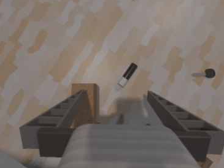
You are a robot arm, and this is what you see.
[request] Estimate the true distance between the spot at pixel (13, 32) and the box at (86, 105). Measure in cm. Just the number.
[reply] 22.8
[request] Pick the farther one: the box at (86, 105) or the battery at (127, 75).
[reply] battery
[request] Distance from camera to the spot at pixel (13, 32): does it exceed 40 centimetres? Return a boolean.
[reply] False
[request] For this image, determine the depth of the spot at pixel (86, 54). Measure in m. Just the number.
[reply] 0.234
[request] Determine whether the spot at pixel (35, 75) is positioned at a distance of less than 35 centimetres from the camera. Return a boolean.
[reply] True
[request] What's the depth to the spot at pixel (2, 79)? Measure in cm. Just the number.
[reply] 23.0
